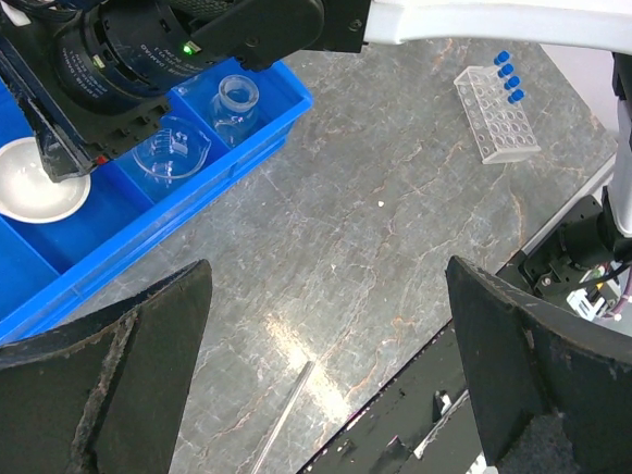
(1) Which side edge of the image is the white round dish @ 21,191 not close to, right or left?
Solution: Right
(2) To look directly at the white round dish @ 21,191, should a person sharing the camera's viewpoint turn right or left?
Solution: Left
